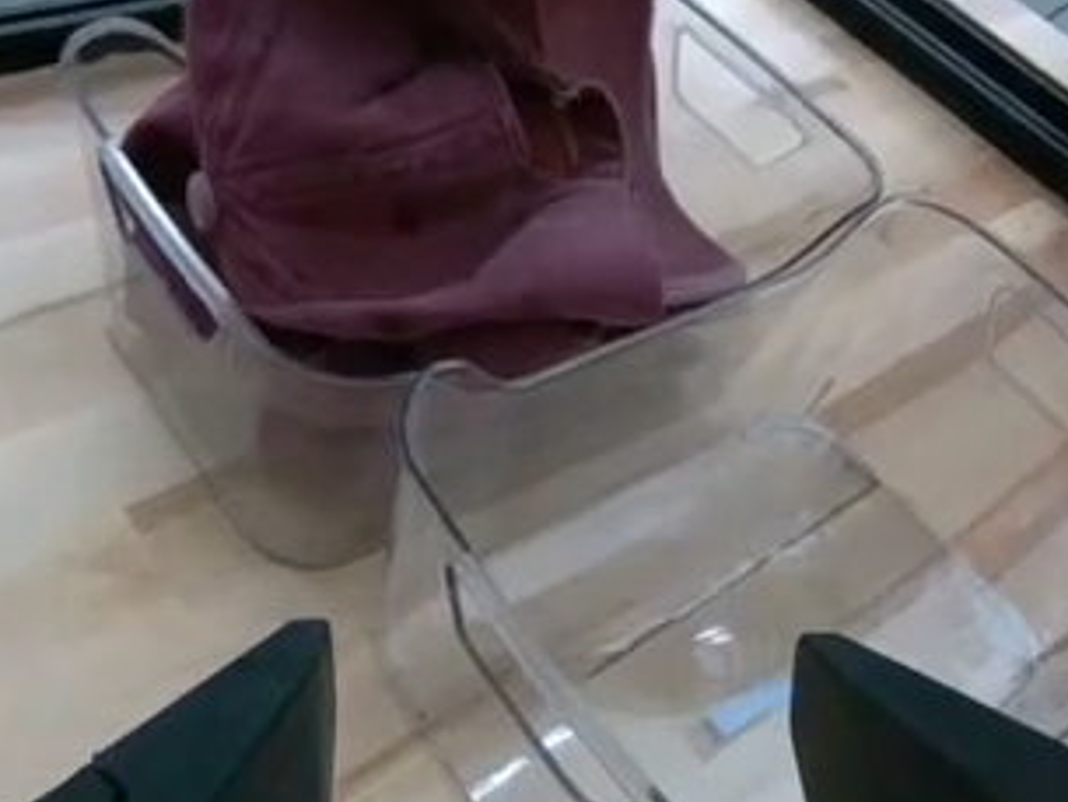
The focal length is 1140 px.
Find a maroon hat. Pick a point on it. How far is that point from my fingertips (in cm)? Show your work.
Where the fingertips would meet: at (580, 679), depth ~ 11.0 cm
Maroon hat: at (400, 138), depth ~ 35.5 cm
Ahead = object depth - fingertip depth = 35.5 - 11.0 = 24.5 cm
Right of the fingertips ~ -3.3 cm
Down from the fingertips ~ -12.6 cm
Distance = sqrt(ahead**2 + right**2 + down**2) = sqrt(24.5**2 + (-3.3)**2 + (-12.6)**2) = 27.7 cm
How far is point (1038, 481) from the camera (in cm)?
48.4
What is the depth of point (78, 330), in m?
0.416
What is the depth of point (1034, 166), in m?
0.640
